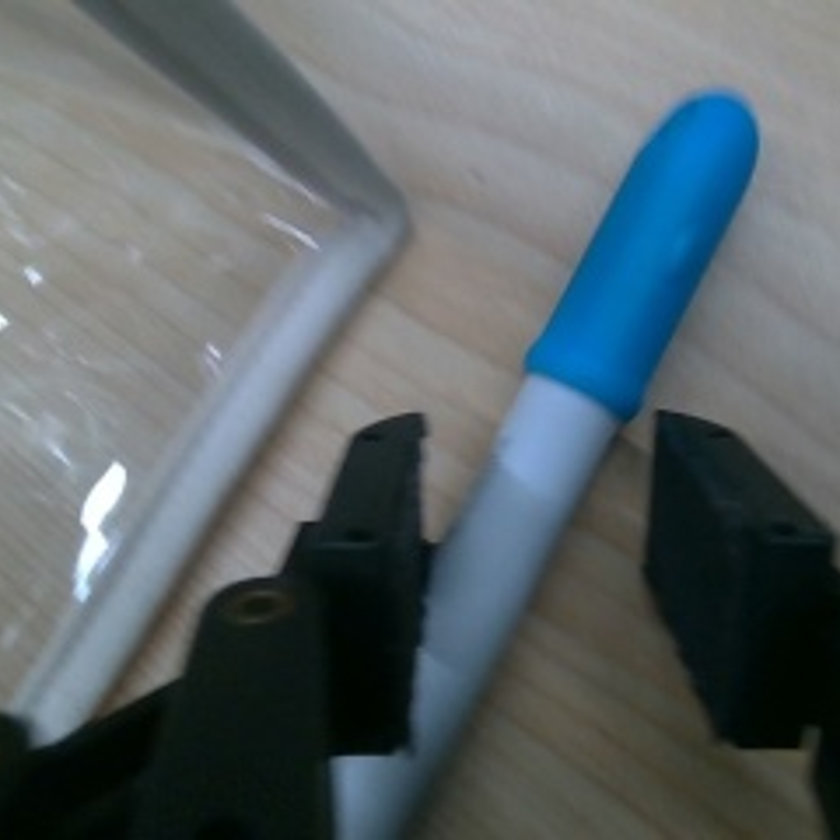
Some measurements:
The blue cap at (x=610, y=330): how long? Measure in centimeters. 4.8 centimeters
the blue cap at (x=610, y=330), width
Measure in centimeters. 1.6 centimeters
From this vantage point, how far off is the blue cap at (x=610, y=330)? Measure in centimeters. 10.4 centimeters
